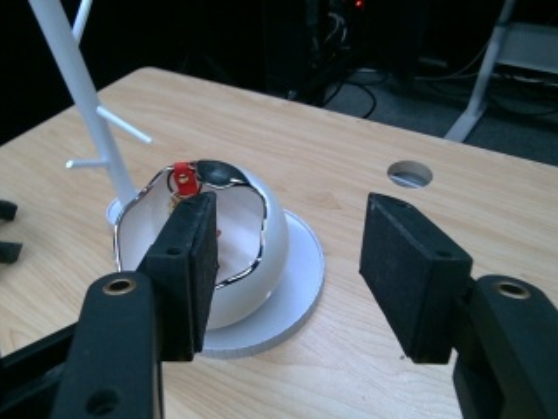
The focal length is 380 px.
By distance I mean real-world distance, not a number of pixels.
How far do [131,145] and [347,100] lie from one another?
1.402m

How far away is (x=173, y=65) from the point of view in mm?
1427

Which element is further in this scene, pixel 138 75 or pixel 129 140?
pixel 138 75

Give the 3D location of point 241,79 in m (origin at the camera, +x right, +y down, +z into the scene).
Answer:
(-0.165, -0.567, 1.646)

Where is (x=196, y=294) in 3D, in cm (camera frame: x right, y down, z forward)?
(-1.7, 1.7, 7.7)

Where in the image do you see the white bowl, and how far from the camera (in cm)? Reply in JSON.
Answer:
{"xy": [239, 254], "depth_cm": 30.6}

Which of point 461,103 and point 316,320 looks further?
point 461,103

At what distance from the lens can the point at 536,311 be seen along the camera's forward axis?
64 millimetres

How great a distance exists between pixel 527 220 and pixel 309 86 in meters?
1.372

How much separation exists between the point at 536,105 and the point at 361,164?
1.575 meters

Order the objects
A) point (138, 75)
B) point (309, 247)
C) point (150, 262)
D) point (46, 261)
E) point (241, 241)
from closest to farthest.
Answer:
1. point (150, 262)
2. point (241, 241)
3. point (309, 247)
4. point (46, 261)
5. point (138, 75)

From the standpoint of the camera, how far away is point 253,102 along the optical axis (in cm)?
58.5

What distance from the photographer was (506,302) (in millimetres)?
66

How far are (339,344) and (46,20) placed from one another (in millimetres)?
331

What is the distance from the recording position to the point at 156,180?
0.312 metres

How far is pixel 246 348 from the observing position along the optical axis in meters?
0.292

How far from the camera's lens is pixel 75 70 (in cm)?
29.7

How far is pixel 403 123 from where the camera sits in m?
1.604
